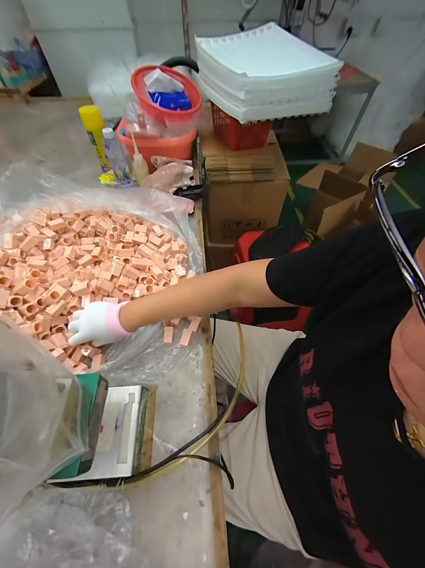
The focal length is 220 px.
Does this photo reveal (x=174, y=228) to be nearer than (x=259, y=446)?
No

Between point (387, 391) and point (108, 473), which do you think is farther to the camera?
point (108, 473)

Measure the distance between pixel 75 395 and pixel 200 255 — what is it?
0.39 metres

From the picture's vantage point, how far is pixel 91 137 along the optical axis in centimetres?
75.8

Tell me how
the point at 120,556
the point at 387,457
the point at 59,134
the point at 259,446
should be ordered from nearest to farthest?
1. the point at 387,457
2. the point at 120,556
3. the point at 259,446
4. the point at 59,134

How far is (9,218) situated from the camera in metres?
0.57

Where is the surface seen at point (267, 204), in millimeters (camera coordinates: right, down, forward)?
(234, -335, 915)

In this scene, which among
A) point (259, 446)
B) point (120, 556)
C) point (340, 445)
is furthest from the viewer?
point (259, 446)

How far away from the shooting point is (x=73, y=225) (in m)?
0.60

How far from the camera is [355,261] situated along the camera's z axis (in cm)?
23.3

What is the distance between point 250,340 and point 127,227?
1.451ft

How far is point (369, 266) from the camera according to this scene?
223mm

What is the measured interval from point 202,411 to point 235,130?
1000mm

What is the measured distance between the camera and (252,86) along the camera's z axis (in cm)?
54.9

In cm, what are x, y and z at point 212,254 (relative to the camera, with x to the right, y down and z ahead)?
(0.1, -14.7, 107.1)

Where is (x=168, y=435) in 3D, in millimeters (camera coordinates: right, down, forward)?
(-79, 268, 383)

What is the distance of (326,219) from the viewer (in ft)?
3.44

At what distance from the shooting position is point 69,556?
10.73 inches

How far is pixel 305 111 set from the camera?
0.65 m

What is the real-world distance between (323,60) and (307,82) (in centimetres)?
6.3

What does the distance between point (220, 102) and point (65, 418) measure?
0.84m

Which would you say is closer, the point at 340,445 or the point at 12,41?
the point at 340,445

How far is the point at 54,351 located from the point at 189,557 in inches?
15.18
